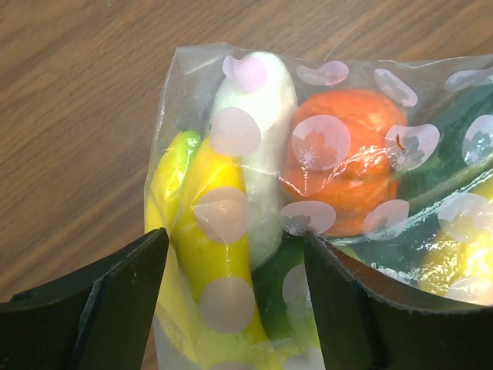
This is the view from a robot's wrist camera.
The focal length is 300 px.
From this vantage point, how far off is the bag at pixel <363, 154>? About 14.6 centimetres
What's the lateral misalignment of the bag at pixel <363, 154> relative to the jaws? Right 6.3 centimetres
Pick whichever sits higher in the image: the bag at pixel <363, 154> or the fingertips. The bag at pixel <363, 154>
